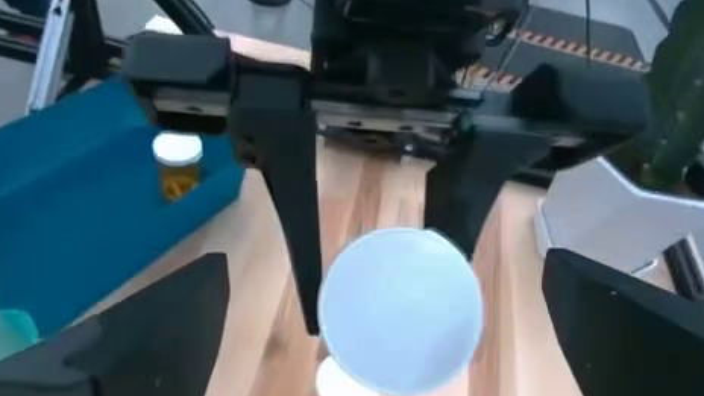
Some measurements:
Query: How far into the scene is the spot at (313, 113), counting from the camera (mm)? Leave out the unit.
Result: 162
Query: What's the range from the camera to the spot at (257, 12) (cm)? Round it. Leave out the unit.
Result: 235
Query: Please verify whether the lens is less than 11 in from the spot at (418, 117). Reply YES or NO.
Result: YES
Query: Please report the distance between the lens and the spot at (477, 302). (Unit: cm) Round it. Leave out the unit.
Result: 14
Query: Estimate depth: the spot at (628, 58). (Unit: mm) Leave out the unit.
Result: 2933
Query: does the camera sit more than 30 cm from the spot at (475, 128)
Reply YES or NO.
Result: NO
